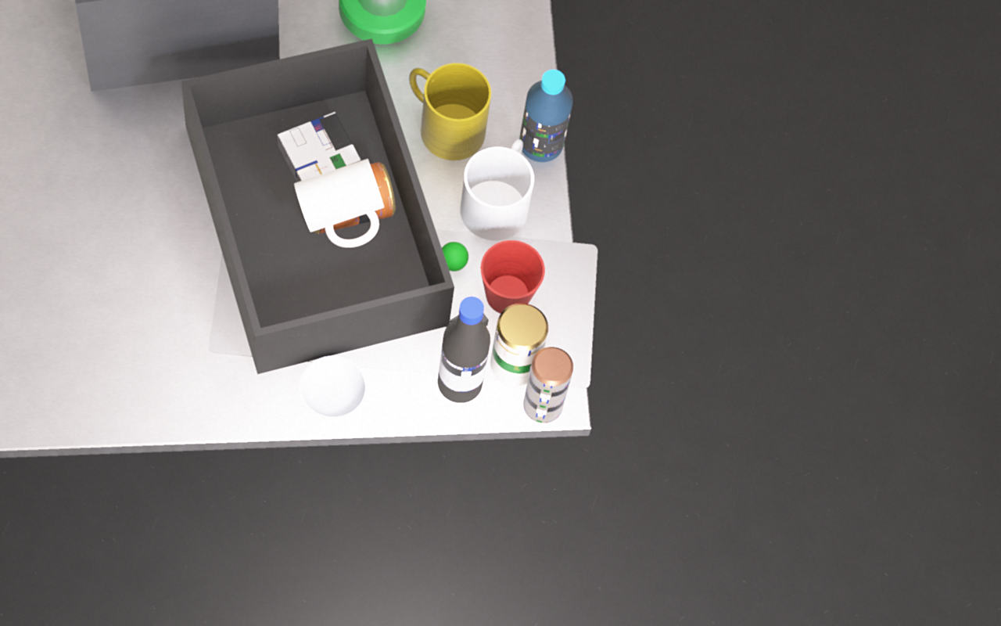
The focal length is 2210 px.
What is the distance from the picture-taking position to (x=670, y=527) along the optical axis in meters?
3.498

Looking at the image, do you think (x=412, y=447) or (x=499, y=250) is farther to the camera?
(x=412, y=447)

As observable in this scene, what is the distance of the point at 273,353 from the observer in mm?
2816

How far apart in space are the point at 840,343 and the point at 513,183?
888mm

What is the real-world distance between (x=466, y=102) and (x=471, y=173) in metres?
0.136

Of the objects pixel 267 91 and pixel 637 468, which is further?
pixel 637 468

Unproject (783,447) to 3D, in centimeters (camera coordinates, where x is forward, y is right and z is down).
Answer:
(357.0, 45.8, 21.7)

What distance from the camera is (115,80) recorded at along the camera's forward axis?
3.005 metres

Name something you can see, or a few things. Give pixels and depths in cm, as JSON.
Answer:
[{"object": "box", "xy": [317, 147], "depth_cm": 297.0}, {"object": "mug", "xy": [453, 109], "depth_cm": 304.6}]

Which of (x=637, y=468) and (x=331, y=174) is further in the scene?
(x=637, y=468)

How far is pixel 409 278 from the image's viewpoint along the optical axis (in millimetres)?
2933

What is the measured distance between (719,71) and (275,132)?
43.61 inches

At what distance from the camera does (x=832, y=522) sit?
138.67 inches

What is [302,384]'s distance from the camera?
2.834 meters

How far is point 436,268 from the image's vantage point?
2.841 m

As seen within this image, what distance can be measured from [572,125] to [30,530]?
1137 millimetres

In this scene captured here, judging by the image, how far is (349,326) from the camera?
110.80 inches

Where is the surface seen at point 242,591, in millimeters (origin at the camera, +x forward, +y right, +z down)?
(3399, -396, 429)
